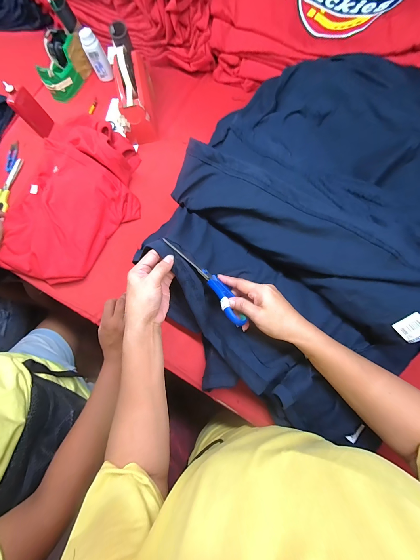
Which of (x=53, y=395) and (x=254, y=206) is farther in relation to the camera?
(x=53, y=395)

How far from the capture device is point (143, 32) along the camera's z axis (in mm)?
584

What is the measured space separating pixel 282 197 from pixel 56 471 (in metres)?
0.519

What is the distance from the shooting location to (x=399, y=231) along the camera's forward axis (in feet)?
1.048

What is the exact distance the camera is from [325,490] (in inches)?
8.32

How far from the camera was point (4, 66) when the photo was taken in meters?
0.767

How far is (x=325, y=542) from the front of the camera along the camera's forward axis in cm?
17.8

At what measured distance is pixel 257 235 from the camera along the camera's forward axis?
0.383 metres

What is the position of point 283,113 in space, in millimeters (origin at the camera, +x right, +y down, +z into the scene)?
(138, -311, 426)

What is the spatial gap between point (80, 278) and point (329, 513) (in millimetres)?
544

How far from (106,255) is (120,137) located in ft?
0.975

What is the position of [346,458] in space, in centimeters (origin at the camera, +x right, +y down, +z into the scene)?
(14.1, 18.4, 23.5)

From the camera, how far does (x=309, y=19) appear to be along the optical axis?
0.481 m

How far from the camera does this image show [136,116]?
52.3cm

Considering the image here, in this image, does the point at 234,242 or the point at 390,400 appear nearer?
the point at 390,400

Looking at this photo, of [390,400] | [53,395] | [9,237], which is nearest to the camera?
[390,400]

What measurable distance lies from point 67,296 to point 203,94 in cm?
61.4

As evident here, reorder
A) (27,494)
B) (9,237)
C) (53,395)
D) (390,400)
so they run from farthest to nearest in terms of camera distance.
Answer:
(9,237) > (53,395) > (27,494) > (390,400)

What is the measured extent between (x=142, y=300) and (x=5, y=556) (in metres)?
0.306

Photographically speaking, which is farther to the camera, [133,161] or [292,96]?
[133,161]

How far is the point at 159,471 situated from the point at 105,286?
1.191 feet

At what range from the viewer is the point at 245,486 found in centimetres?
22.2

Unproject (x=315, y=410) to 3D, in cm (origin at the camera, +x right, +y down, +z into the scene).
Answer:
(16.6, 20.5, 35.8)
